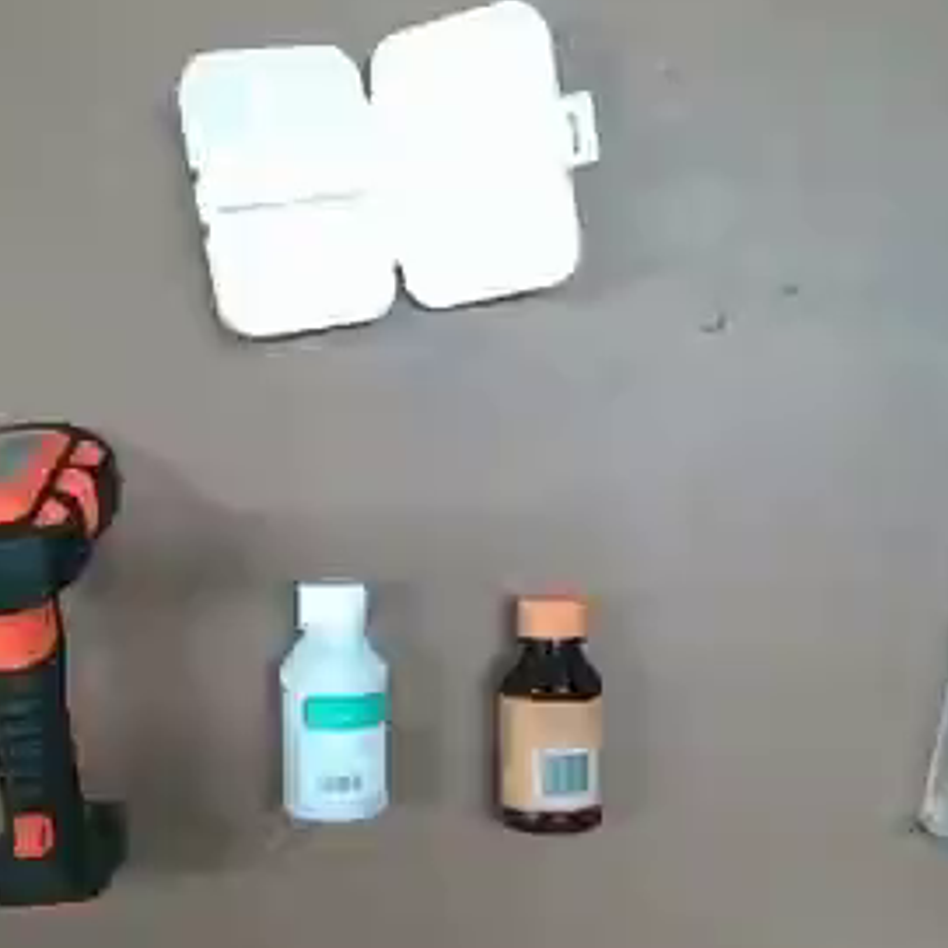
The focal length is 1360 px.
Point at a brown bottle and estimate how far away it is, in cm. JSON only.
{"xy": [554, 690], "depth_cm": 56.6}
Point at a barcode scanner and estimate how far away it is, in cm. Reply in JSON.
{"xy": [8, 522], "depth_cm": 50.4}
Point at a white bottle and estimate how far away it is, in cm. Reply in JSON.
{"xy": [337, 673], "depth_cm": 56.4}
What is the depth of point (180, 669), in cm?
60.3
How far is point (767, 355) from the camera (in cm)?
57.6
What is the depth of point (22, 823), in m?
0.538
